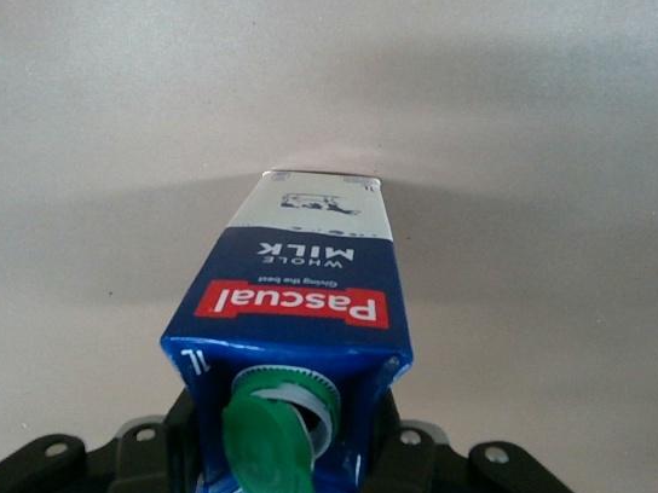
1. How far is the carton at (298, 297) from where the picture was taken?
142 mm
2. If you measured from the camera, would the point at (357, 473) or the point at (81, 77) be closer?
the point at (357, 473)
3. Estimate the true distance between the point at (68, 306) and the carton at (298, 297).
269 mm
4. Does the point at (196, 192) fall at a range of less than 170 mm from the camera? (Y/N)
N
5. Which lies at a shorter distance from the camera: the point at (122, 140) or the point at (287, 238)?
the point at (287, 238)
6. From this vantage point, how far off is the point at (68, 306)?
338 mm
7. how far apart the point at (81, 77) and the point at (287, 238)
193 mm
8. How far is the point at (277, 447) from where the picture was taken?
116 mm
